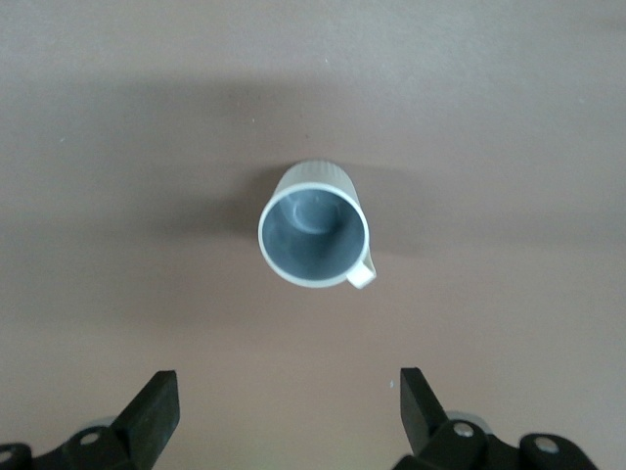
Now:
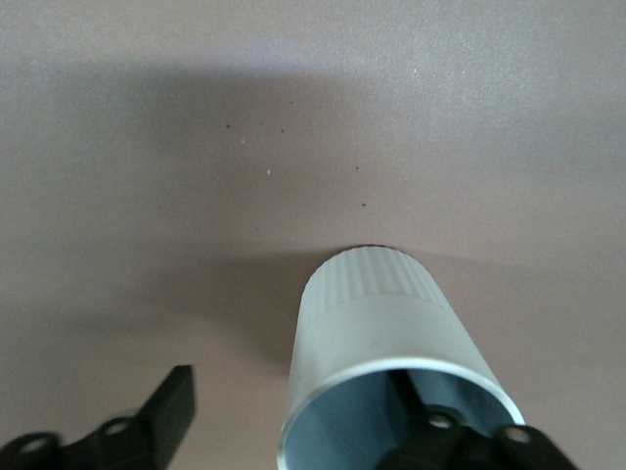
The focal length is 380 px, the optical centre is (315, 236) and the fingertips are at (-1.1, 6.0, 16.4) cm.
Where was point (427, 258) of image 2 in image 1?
[347, 166]
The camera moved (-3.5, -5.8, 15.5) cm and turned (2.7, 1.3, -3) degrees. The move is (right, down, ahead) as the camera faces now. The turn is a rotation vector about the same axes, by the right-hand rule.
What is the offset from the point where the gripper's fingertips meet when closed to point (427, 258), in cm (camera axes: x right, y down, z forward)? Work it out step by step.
Match in image 1: (347, 166)
Lens distortion: small
Without the rotation = (347, 166) rotated by (-2.7, -1.3, 3) degrees = (341, 186)
Parallax in x = 341 - 427 = -86 px
Pixels from centre = 341 - 315 = 26 px
Depth = (focal length × move right - pixels from centre × move ahead) / parallax = (380 × (-3.5) - 26 × 15.5) / (-86) = (-1330 - 403) / (-86) = -1733 / (-86) = 20.2 cm
Right of the camera = (x - centre x) × depth / focal length = (427 - 315) × 20.2 / 380 = 6.0 cm
Down from the camera = (y - centre y) × depth / focal length = (258 - 236) × 20.2 / 380 = 1.2 cm
From the fingertips = (right, down, depth) - fingertips = (6.0, 1.2, 20.2) - (-1.1, 6.0, 16.4) = (7.1, -4.8, 3.8) cm
Between the fingers? no
